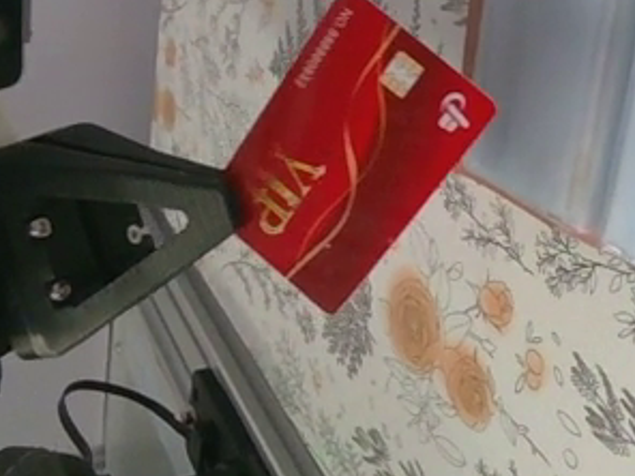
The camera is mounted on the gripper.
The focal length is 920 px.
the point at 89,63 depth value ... 67 cm
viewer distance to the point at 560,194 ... 26 cm
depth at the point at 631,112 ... 23 cm
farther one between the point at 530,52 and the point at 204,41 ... The point at 204,41
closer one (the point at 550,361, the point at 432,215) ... The point at 550,361
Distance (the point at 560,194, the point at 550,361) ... 6 cm
